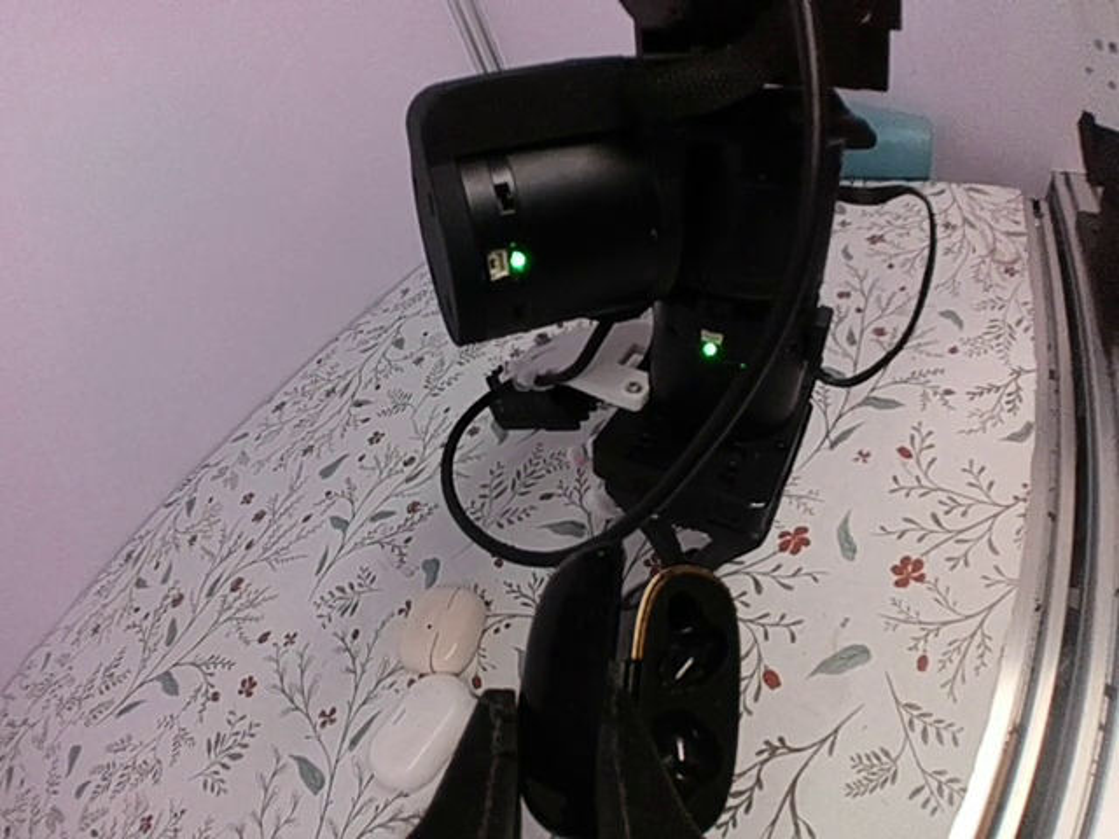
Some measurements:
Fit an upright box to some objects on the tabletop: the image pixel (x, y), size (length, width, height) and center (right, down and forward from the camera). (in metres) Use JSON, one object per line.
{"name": "white computer mouse", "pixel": [443, 630], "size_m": [0.049, 0.037, 0.024], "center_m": [-0.059, 0.117, 0.303]}

